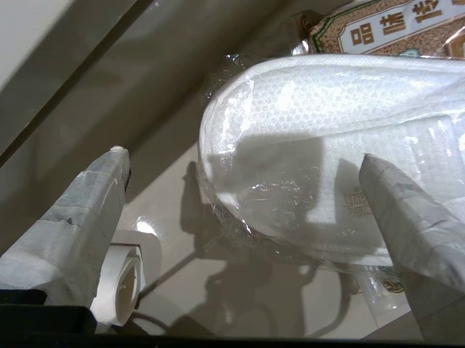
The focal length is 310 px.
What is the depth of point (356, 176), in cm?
17.8
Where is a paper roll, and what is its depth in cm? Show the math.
Location: (121, 282)
Edges: (109, 324), (131, 246)
Size in pixels = sqrt((131 - 109)^2 + (324 - 246)^2) = 81 px
Actual size: about 6.8 cm
Distance = focal length * actual size / size in pixels = 310 * 6.8 / 81 = 26.0 cm
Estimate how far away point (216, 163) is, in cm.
19.4
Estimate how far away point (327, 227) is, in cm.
18.8
